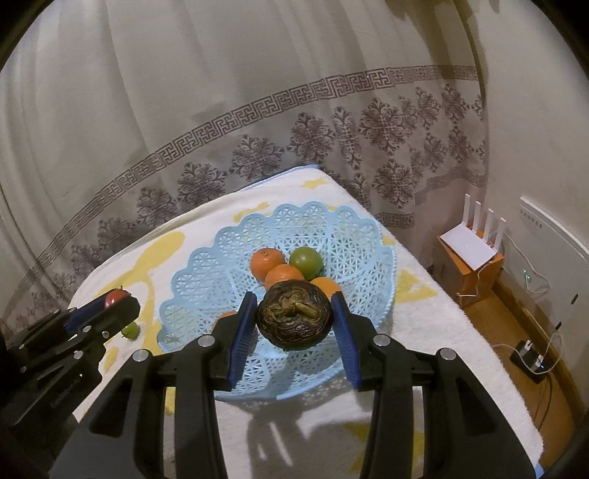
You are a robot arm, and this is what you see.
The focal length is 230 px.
Q1. What distance separates the dark brown round fruit at <295, 318> from the green fruit at <305, 258>? (in centimeters)
A1. 11.7 cm

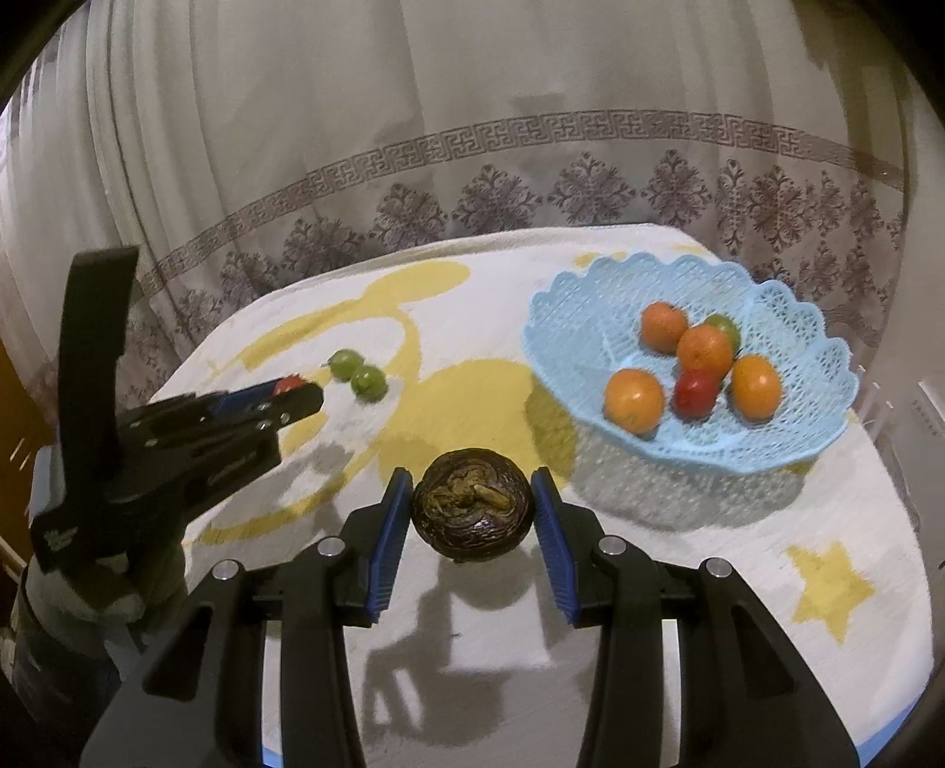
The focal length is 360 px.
Q2. What distance separates the dark brown round fruit at <473, 507> from the pale blue lattice basket at <582, 331>? (in centimeters)
A2. 17.9 cm

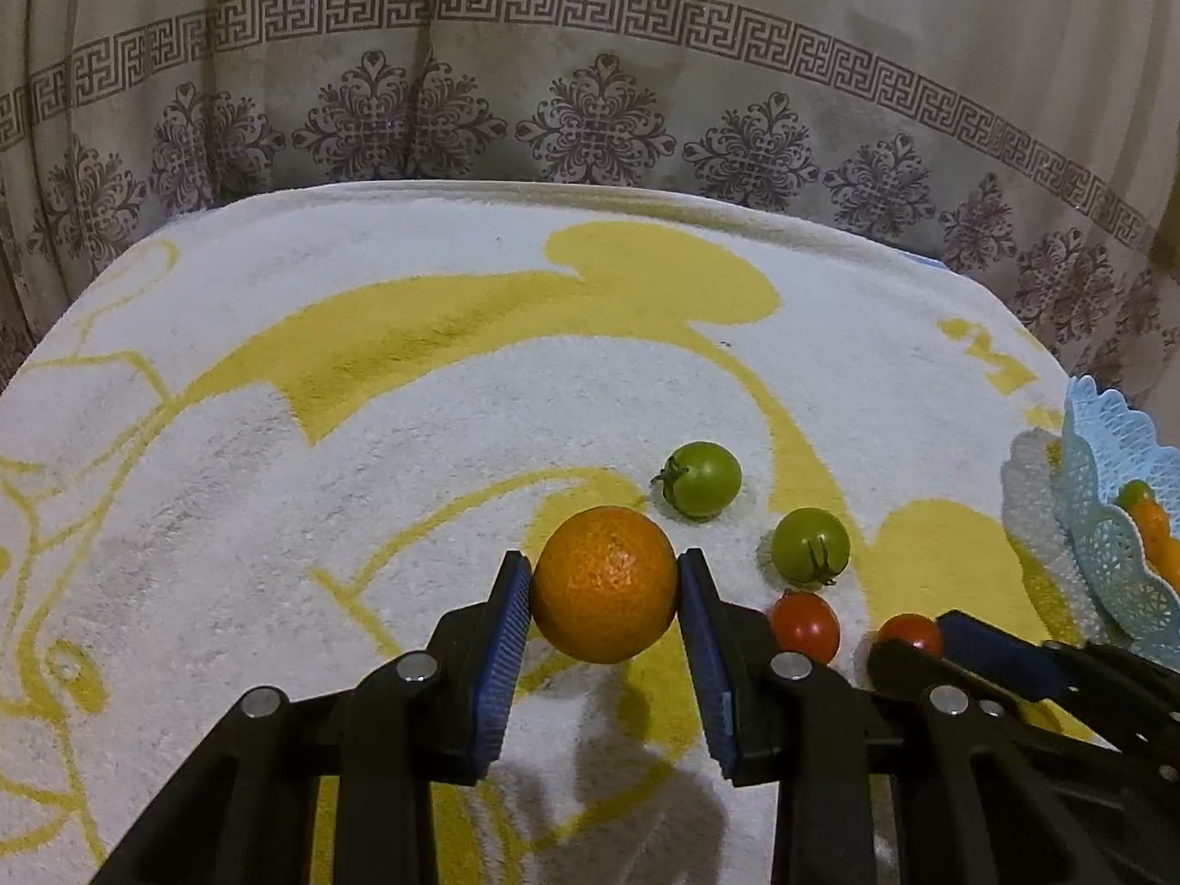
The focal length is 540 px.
Q3. What distance separates the orange at <606, 570> from the small round red tomato at <804, 621>? (in centimeters)
A3. 8.2 cm

